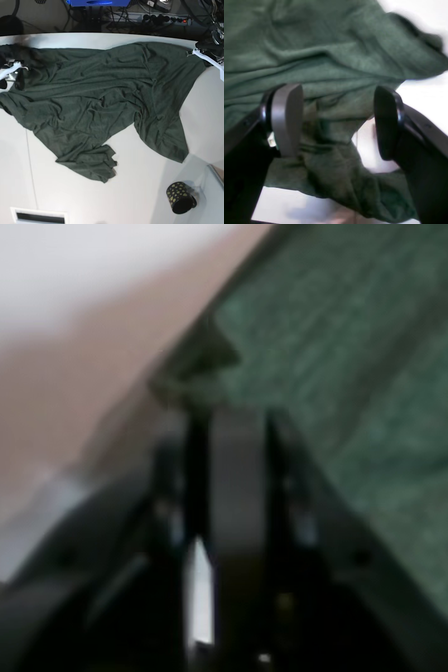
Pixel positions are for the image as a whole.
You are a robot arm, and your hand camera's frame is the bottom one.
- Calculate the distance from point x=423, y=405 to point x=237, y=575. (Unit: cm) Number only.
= 7.7
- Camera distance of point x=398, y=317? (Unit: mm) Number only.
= 156
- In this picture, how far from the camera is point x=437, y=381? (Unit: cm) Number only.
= 15.3
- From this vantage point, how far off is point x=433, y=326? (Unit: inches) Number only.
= 6.1
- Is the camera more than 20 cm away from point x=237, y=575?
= no
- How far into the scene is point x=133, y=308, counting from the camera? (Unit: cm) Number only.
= 17.7
